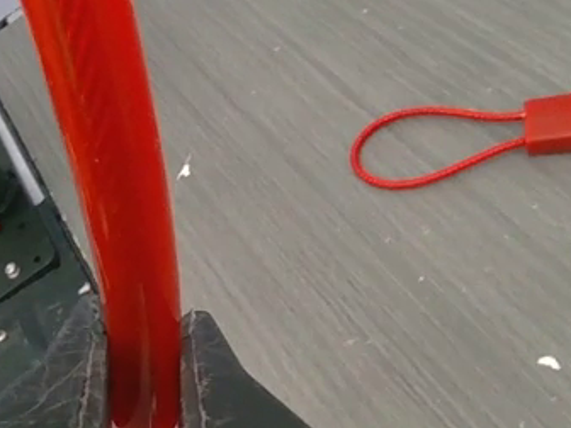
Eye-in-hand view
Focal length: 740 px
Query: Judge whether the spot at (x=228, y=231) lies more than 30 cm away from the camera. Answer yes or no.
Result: Yes
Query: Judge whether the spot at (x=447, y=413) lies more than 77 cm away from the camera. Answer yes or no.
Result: No
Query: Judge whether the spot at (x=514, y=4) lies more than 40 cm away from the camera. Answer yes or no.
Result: Yes
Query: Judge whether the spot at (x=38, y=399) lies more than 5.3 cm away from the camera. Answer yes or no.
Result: Yes
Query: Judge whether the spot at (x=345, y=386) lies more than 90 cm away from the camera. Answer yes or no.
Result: No
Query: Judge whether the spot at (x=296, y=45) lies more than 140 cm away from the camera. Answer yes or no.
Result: No
